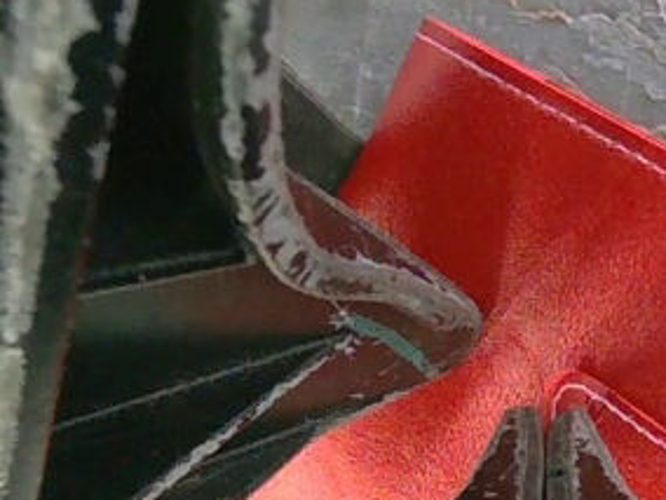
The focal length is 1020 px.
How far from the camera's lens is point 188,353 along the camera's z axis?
0.350ft

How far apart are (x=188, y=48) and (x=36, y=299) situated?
0.053 feet

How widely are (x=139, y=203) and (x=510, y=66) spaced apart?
90 mm

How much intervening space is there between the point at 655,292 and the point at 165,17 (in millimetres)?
107

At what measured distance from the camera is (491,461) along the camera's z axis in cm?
11.7

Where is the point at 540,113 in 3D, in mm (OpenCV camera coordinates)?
(31, -20, 148)

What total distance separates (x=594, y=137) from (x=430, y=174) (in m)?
0.026

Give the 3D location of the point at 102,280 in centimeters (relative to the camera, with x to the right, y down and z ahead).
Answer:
(-1.5, 0.2, 7.5)

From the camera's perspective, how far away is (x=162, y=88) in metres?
0.063

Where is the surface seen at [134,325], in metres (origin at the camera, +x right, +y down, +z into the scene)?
(-0.017, 0.007, 0.097)

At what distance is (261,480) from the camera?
0.134 metres

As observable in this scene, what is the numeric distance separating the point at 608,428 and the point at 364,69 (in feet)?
0.235

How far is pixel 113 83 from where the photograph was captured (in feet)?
0.164

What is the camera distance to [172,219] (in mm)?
72

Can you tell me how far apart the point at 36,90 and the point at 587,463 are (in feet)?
0.275

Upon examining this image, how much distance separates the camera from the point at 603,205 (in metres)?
0.147

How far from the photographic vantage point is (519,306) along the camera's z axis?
0.503 feet

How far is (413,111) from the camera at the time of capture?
0.513 ft
